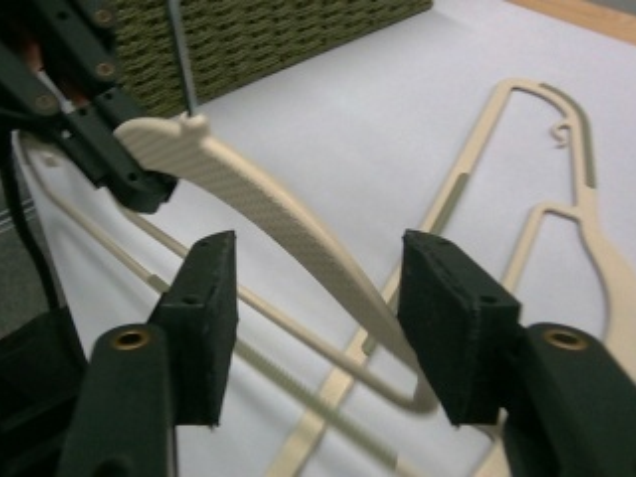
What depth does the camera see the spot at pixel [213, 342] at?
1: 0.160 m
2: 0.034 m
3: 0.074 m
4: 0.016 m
3
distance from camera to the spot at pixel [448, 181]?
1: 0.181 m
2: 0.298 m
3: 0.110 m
2
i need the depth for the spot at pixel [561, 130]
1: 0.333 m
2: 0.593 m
1
